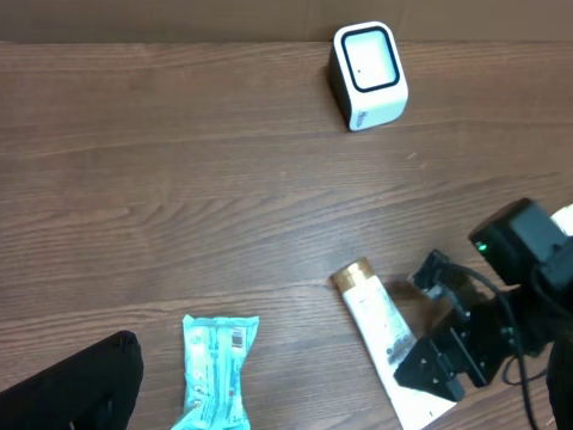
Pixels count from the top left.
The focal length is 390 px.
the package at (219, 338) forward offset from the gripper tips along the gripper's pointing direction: 26.2cm
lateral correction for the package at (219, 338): left
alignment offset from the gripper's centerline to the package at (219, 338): 13.6cm to the left and 24.6cm down
